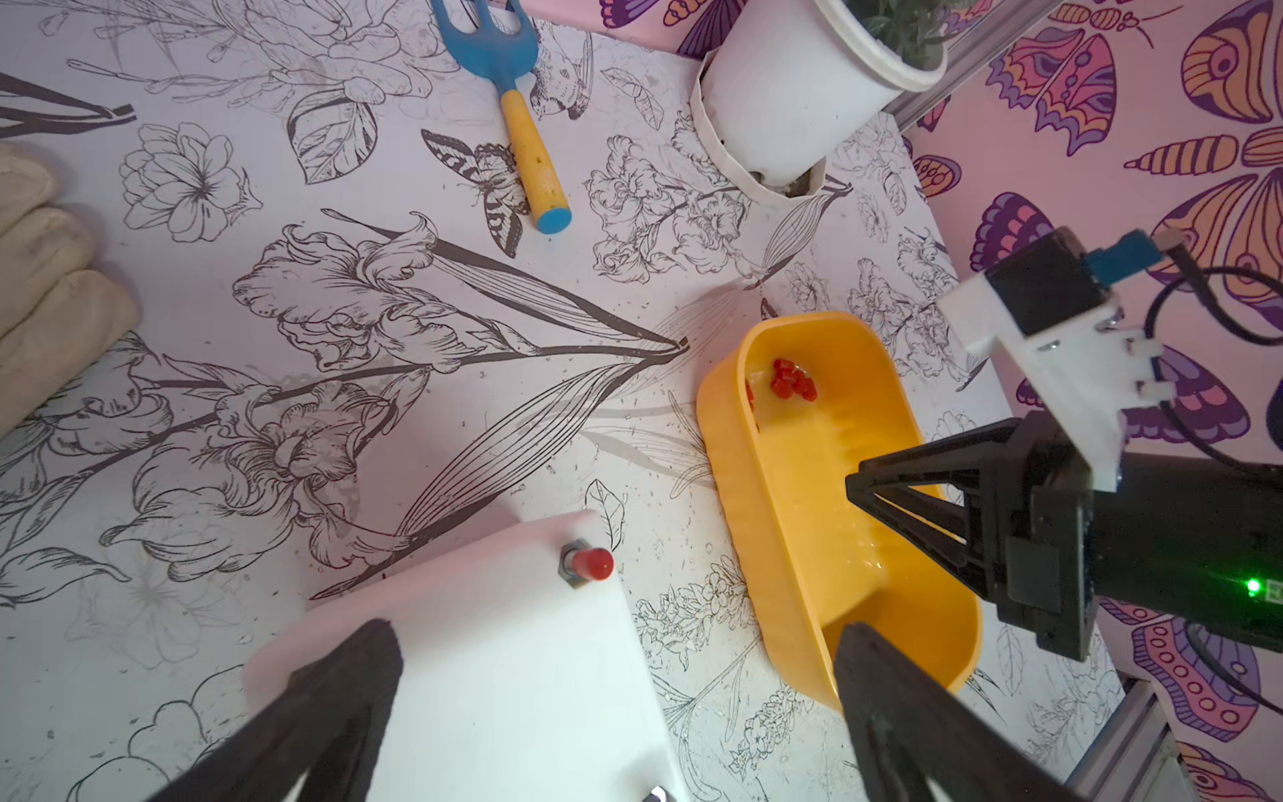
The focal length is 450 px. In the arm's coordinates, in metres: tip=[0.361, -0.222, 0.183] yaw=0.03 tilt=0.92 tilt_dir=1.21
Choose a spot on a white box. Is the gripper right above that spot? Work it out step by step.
White box: pixel (500, 660)
Where the gripper would land: (536, 623)
Error right in the picture ~ -0.010 m
Error up in the picture ~ -0.010 m
Picture right, in the arm's axes = (cos(yaw), sin(yaw)) = (cos(0.03), sin(0.03)) = (1.000, 0.030)
Picture up, in the arm's axes = (-sin(yaw), cos(yaw)) = (-0.030, 1.000)
Move = error right * picture right + error up * picture up = -0.010 * (1.000, 0.030) + (-0.010) * (-0.030, 1.000) = (-0.010, -0.010) m
Goal = tip + move = (0.361, -0.222) + (-0.010, -0.010) = (0.351, -0.232) m
Distance to move = sqrt((-0.010)**2 + (-0.010)**2) = 0.014 m
Lined up (within 0.02 m)? 0.014 < 0.02, so yes
